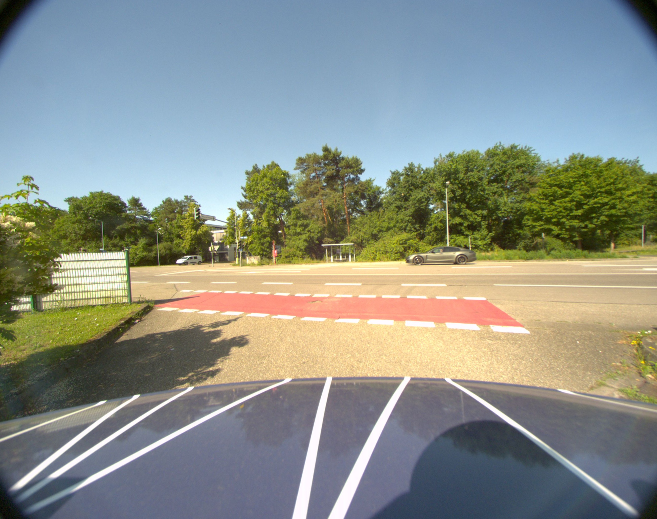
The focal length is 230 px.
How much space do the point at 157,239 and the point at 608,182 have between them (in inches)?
2865

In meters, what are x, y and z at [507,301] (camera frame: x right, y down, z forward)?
(4.70, 1.04, 6.12)

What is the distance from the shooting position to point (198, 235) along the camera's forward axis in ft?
159

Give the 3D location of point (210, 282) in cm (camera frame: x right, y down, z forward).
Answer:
(-634, 109, 1225)

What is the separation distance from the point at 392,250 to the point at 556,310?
22667 mm

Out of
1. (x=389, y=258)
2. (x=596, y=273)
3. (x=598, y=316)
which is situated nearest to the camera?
(x=598, y=316)

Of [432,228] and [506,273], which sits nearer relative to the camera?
[506,273]

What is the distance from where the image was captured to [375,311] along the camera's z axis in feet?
18.8

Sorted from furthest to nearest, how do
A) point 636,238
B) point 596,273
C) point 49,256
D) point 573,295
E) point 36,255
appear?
point 636,238
point 596,273
point 573,295
point 36,255
point 49,256

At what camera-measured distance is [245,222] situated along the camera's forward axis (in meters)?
46.9

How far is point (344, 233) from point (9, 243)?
3896 cm

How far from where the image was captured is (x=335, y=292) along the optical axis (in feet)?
27.5

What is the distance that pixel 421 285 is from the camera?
8.80 m

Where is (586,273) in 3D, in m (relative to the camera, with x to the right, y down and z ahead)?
(10.99, 0.50, 9.89)

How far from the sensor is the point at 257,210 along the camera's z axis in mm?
36243

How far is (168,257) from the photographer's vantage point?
164 feet

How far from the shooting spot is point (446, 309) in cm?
561

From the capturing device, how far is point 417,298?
694cm

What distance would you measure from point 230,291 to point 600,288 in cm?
1242

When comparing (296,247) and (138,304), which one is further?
(296,247)

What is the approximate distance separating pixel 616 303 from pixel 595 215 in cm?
2159

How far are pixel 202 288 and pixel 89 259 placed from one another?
470 cm

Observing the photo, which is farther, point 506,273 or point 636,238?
point 636,238
